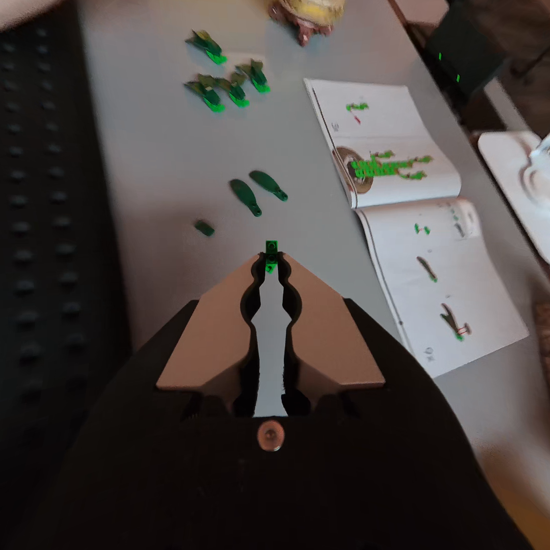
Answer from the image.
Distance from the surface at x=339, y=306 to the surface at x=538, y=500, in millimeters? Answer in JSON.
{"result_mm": 326}
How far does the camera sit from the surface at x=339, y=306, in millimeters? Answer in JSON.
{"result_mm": 92}
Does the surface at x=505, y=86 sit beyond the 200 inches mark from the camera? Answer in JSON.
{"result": false}
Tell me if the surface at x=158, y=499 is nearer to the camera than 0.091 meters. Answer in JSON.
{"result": true}
